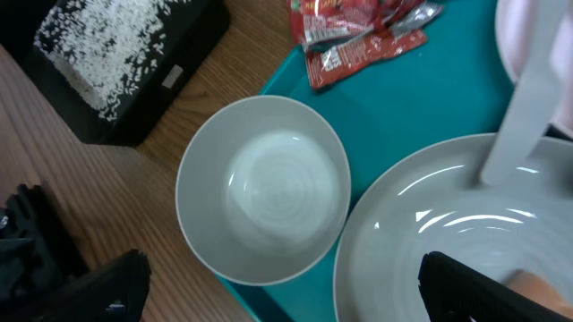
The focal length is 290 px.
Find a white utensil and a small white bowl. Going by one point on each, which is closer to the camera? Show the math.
White utensil: at (535, 97), depth ≈ 16.3 cm
Small white bowl: at (263, 183), depth ≈ 23.0 cm
Comparison: 16.3 < 23.0
Answer: white utensil
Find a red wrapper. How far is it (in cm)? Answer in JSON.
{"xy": [333, 63], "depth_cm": 21.8}
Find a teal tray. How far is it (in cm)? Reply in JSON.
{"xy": [426, 97], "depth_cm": 20.8}
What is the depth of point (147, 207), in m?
0.270
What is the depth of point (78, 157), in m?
0.310
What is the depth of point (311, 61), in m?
0.225
